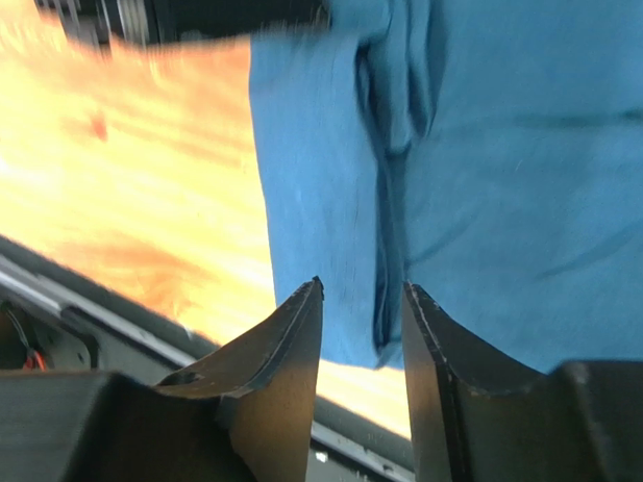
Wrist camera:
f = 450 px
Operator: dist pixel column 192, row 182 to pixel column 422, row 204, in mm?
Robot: 150 millimetres
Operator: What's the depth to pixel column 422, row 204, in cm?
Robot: 19 centimetres
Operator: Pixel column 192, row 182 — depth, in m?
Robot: 0.28 metres
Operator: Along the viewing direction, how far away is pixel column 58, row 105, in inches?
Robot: 13 inches
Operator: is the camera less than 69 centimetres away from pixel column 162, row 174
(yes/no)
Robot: yes
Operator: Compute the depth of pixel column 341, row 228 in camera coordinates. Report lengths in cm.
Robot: 21 centimetres
